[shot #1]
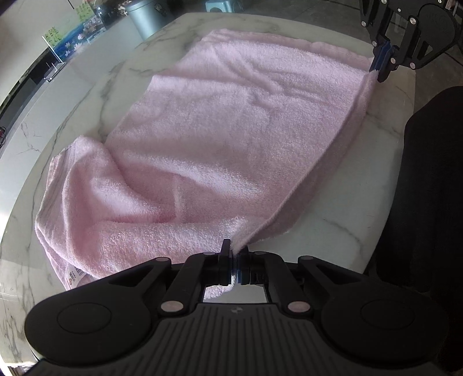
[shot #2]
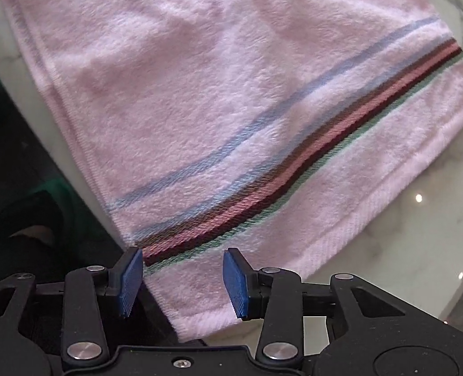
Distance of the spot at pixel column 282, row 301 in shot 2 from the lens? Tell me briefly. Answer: 3.1 inches or so.
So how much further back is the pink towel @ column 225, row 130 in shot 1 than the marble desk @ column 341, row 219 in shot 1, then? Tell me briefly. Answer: Roughly 2.3 inches farther from the camera.
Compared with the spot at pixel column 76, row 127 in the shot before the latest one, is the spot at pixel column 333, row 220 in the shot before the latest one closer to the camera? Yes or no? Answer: Yes.
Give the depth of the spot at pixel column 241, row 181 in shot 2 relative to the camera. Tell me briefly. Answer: Depth: 7.0 inches.
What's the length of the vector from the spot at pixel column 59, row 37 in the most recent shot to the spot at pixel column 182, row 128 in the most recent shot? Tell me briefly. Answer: Around 3.9 inches, point to point.
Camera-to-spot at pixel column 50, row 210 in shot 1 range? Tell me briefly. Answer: It's roughly 9.9 inches from the lens.
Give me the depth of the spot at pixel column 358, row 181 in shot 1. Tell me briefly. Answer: 7.4 inches or so.
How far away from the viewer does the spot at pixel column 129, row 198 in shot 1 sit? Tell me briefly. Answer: 8.5 inches from the camera.
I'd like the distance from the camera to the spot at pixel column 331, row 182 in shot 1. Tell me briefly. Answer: Close to 7.6 inches.
